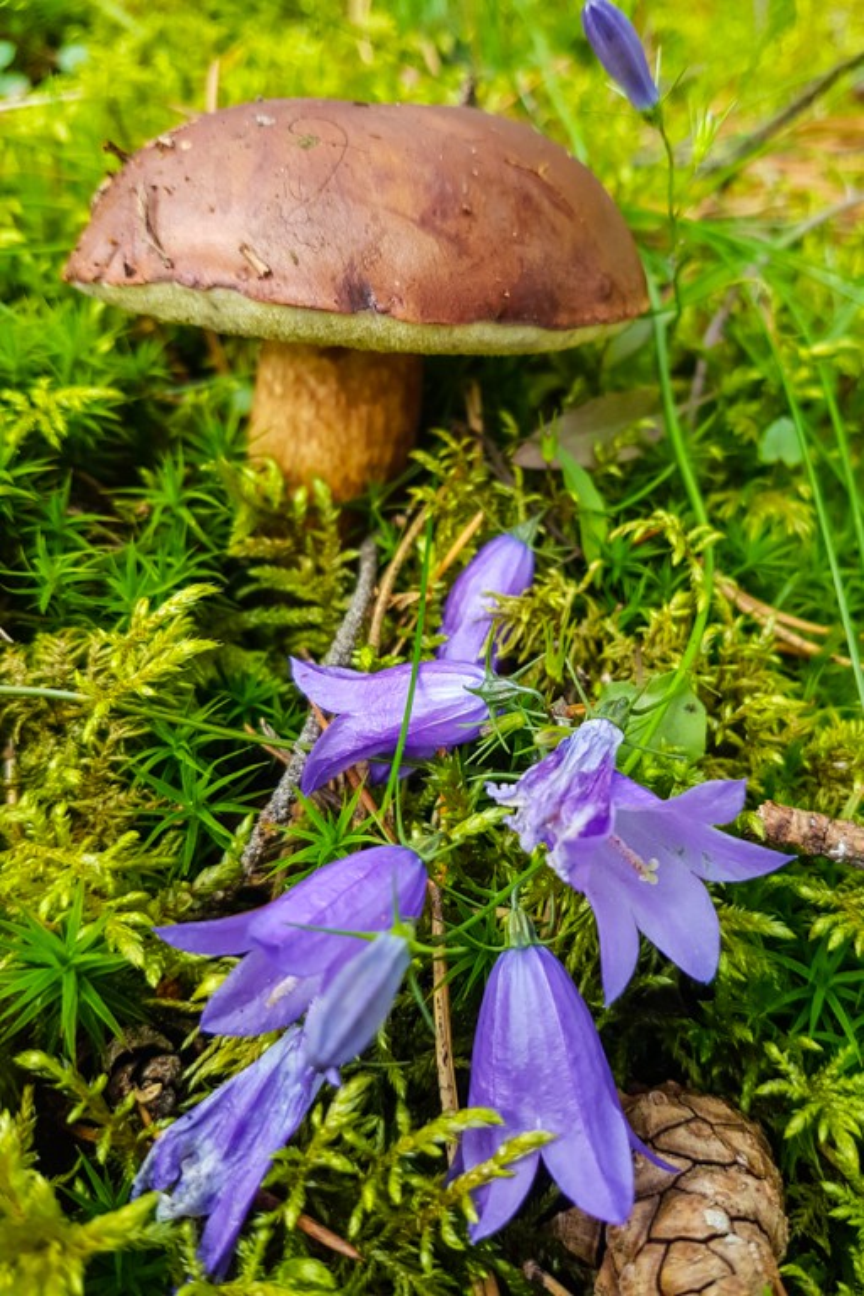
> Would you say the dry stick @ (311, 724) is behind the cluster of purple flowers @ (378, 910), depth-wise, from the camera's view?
yep
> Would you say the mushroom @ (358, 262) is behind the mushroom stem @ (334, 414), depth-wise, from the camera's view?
nope
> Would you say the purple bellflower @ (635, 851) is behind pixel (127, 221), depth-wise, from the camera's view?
nope
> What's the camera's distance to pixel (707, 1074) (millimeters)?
Estimated at 125 mm.
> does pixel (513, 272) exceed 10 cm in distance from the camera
yep
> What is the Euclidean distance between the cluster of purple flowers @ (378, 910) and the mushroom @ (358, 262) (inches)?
The distance is about 2.8 in.
